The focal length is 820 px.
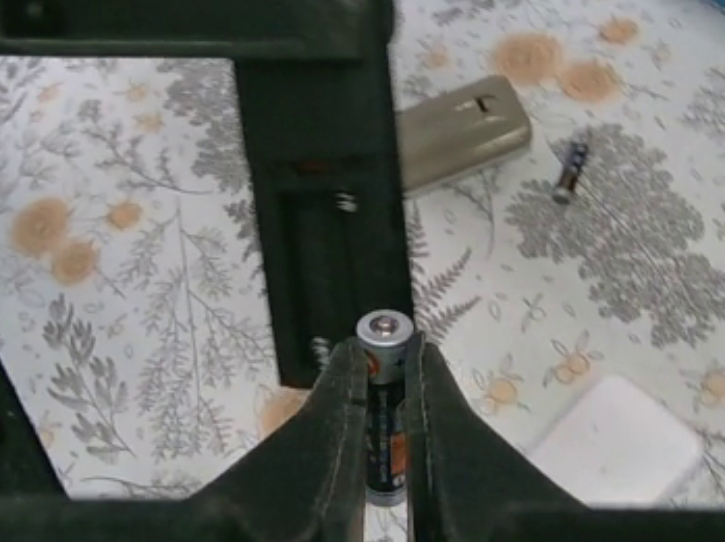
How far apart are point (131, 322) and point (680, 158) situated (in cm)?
30.1

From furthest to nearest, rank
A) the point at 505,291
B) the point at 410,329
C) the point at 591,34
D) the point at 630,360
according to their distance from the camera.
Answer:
the point at 591,34 > the point at 505,291 > the point at 630,360 > the point at 410,329

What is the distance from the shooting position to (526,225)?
1.352ft

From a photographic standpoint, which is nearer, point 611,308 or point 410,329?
point 410,329

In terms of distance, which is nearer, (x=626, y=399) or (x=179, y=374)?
(x=626, y=399)

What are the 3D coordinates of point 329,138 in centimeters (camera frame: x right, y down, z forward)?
(-0.7, -3.0, 18.6)

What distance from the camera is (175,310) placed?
44.4 cm

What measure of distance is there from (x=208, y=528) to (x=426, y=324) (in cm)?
36.8

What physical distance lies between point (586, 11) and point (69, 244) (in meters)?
0.33

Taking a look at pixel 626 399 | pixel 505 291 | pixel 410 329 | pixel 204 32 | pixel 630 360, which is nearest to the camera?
pixel 410 329

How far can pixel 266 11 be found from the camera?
175 mm

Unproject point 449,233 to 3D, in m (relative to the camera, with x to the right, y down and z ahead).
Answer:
(0.046, -0.019, 0.422)

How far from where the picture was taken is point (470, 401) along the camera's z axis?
378 millimetres

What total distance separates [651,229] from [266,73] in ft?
0.87

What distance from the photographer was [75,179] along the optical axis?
507mm

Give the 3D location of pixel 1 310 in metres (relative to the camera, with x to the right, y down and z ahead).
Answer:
(-0.206, 0.022, 0.475)

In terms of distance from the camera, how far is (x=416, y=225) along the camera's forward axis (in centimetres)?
42.9

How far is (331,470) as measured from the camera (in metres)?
0.09

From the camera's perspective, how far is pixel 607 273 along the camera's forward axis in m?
0.39

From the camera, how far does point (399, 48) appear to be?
0.49 meters

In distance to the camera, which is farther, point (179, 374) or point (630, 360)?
point (179, 374)

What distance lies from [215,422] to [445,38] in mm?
258

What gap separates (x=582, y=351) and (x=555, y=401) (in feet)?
0.09
